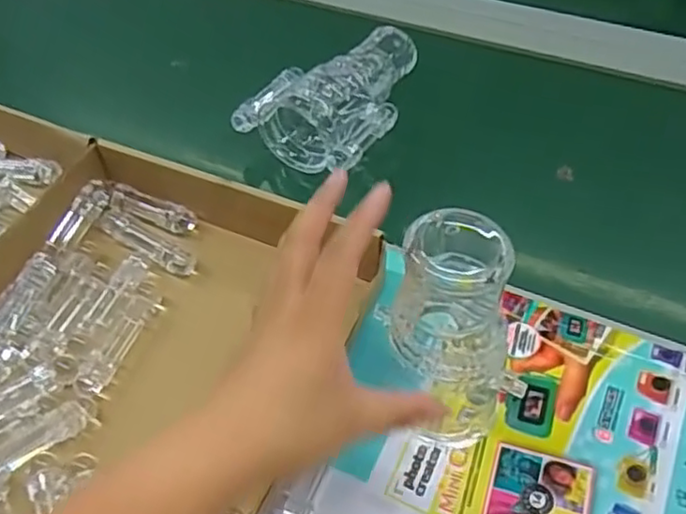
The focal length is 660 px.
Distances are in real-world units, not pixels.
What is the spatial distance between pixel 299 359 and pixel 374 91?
1.253 ft

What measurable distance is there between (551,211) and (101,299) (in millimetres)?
674

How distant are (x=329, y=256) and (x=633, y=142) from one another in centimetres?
69.7

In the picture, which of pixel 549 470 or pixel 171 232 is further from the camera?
pixel 171 232

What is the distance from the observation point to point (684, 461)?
1.410ft

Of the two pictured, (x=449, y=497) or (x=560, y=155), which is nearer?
(x=449, y=497)

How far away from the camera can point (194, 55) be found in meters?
1.185

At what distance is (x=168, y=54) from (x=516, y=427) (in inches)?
37.87

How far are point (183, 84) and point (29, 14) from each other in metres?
0.271

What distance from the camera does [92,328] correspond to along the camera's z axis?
1.631ft

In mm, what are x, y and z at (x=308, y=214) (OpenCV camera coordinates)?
(-18, -22, 342)

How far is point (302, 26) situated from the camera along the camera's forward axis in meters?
1.186

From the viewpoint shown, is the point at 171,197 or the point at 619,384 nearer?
the point at 619,384

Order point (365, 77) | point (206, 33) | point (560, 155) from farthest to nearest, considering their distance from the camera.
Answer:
1. point (206, 33)
2. point (560, 155)
3. point (365, 77)

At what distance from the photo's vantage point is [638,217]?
35.59 inches

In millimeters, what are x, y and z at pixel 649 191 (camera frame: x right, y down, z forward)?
(405, -86, 877)

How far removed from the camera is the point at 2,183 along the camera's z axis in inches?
23.25

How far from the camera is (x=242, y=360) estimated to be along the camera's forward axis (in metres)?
0.316

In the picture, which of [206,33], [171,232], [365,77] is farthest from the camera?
[206,33]

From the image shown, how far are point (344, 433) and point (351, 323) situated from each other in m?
0.135

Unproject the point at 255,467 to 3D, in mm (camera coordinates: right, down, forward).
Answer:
(-39, 94, 295)

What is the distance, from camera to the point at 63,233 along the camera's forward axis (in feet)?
1.794

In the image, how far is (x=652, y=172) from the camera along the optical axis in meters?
0.875
